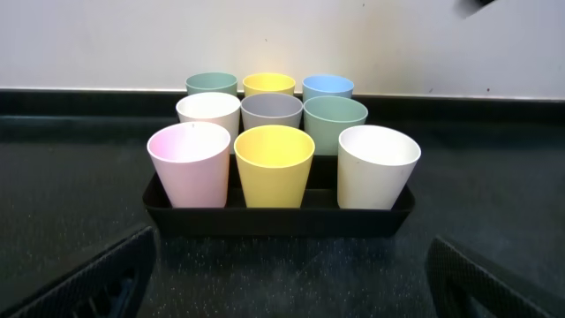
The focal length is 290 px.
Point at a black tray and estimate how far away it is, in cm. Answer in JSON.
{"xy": [319, 220], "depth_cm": 27.2}
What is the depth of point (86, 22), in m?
0.419
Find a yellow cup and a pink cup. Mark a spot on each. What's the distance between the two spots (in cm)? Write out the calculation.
Yellow cup: at (274, 146), depth ≈ 30.3 cm
Pink cup: at (187, 146), depth ≈ 28.7 cm
Gap in the image plane ≈ 8.7 cm
Depth gap = 30.3 − 28.7 = 1.6 cm
Distance = √(gap in the image plane² + depth gap²) = √(8.7² + 1.6²) = 8.8 cm
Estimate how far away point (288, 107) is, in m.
0.376
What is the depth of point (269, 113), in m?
0.382
